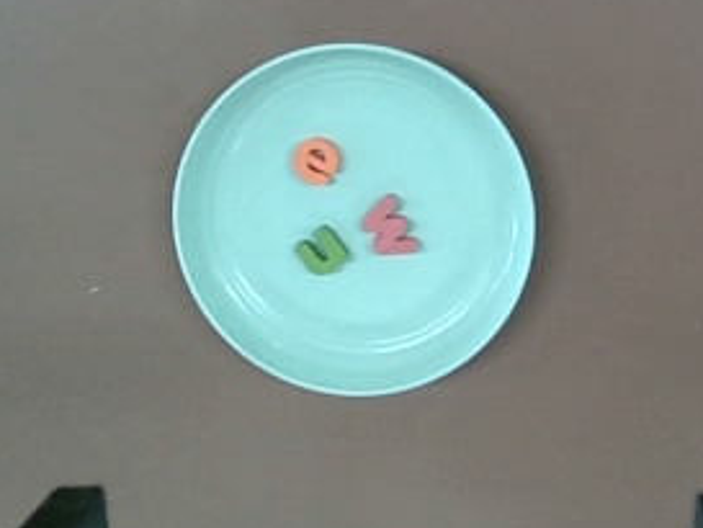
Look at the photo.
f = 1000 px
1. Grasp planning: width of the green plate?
19.9 cm.
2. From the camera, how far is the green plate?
57.1 cm.
